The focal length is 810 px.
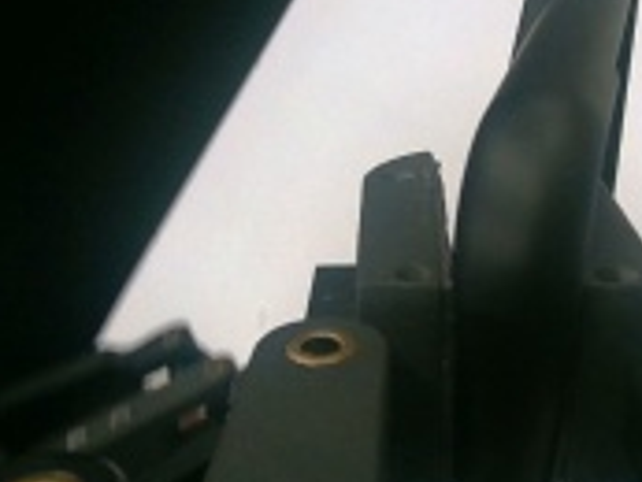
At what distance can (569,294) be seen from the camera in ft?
0.253

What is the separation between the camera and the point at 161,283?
49.2 centimetres

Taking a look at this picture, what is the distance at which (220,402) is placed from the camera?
186 millimetres

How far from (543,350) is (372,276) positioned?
19 mm

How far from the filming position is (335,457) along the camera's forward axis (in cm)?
6.1

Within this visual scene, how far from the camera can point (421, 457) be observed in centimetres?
8.2

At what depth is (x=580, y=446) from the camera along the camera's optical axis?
83 millimetres

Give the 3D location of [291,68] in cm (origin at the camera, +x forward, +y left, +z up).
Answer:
(47.7, 1.6, 10.1)

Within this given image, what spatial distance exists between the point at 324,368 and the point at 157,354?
0.463ft

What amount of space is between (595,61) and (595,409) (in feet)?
0.120

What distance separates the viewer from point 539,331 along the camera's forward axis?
0.077 metres

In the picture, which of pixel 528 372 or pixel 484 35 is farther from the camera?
pixel 484 35

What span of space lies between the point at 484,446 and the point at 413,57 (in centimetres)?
32.4

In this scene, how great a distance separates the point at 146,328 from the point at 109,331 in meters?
0.053

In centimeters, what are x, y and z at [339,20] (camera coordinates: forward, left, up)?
(45.6, -1.2, 12.4)

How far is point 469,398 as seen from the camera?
0.081 meters

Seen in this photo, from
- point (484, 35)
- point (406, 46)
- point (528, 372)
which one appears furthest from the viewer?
point (406, 46)

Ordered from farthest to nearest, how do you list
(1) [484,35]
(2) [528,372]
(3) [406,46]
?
(3) [406,46] → (1) [484,35] → (2) [528,372]

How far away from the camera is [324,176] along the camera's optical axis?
15.89 inches

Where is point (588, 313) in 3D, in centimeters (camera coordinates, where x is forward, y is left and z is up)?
(7.9, -2.7, -0.7)
